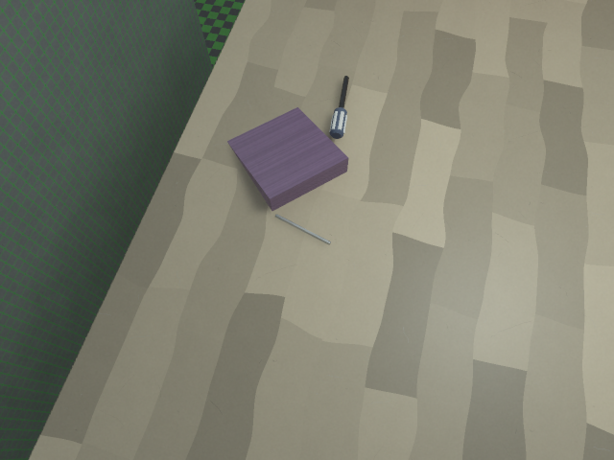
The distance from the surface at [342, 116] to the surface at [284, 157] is 10.9cm.
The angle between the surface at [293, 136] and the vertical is 76 deg.
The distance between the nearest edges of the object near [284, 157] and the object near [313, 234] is 0.8cm.
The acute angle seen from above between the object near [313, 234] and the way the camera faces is 57 deg.
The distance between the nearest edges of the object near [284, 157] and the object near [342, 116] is 1.0cm.
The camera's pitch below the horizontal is 64 deg.
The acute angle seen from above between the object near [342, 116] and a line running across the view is 80 deg.
